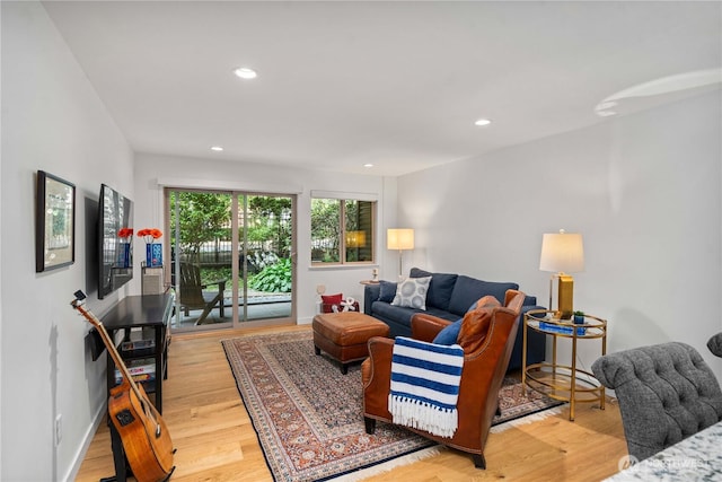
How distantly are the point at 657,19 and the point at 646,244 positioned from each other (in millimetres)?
1817

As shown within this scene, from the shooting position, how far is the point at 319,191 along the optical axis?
5617mm

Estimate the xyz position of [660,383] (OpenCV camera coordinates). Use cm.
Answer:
(94, 45, 115)

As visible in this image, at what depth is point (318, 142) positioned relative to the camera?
3965 mm

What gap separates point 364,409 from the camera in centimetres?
242

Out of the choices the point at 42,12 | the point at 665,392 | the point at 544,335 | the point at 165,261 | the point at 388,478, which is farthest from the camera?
the point at 165,261

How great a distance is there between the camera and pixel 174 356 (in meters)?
4.06

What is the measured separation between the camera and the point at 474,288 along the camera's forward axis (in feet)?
13.3

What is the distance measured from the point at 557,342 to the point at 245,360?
3.18 metres

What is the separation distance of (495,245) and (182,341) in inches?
159

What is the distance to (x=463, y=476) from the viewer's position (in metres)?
2.04

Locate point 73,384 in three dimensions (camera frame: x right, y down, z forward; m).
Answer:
(-1.61, 0.80, 2.05)

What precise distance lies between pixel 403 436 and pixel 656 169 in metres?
2.75

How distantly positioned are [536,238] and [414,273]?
1.72 meters

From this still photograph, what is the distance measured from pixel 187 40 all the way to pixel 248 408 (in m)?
2.51

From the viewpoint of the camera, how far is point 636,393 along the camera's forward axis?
111 centimetres

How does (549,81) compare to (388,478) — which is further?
(549,81)

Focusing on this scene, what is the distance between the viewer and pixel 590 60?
2.09 m

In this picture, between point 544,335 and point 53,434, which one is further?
point 544,335

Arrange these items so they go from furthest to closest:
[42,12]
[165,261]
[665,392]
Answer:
[165,261] → [42,12] → [665,392]

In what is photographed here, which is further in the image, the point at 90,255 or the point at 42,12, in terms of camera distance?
the point at 90,255

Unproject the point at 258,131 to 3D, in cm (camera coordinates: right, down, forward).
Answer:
(-99, -106, 356)

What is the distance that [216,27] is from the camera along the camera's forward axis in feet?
5.85
